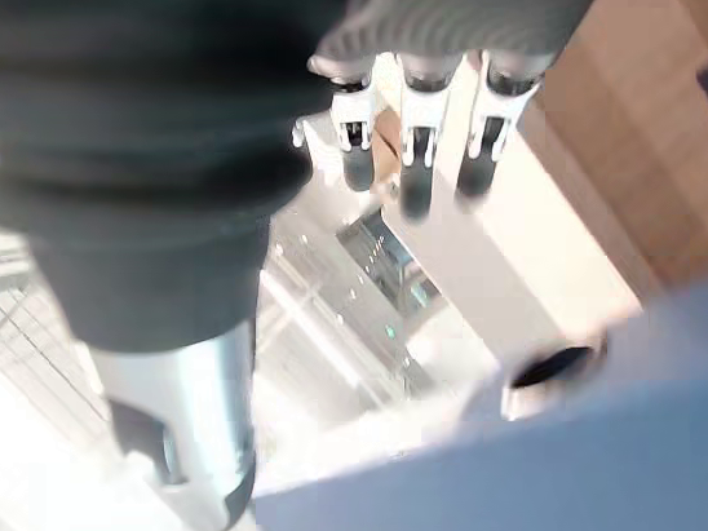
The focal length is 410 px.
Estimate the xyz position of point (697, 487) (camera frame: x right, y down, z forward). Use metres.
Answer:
(0.102, 0.066, 0.119)

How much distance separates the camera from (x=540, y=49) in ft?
0.297

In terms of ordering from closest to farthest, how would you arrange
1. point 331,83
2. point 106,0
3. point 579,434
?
point 106,0 → point 331,83 → point 579,434

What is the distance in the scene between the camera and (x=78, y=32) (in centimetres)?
5.1

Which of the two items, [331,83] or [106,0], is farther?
[331,83]

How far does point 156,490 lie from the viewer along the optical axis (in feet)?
0.283

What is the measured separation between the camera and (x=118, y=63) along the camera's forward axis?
2.07 inches

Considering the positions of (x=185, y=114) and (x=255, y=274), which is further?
(x=255, y=274)

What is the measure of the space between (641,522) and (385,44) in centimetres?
15.7

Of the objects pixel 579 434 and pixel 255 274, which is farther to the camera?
pixel 579 434

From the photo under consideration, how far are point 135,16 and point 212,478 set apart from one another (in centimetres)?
8.4

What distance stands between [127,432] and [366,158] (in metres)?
0.142

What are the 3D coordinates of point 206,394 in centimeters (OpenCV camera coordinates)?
(-3.0, 2.6, 7.9)

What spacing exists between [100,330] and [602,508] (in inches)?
6.23

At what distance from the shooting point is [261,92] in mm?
60

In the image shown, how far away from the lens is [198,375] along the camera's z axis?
0.077m

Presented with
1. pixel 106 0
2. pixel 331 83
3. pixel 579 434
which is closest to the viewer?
pixel 106 0

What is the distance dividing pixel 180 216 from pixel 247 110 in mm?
18

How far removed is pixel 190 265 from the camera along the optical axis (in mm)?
67

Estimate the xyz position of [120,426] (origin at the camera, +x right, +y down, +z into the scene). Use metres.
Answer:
(-0.049, 0.034, 0.081)

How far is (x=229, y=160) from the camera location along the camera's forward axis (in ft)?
0.211

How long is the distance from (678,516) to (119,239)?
167 mm

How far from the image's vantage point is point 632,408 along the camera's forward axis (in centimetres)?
13.1
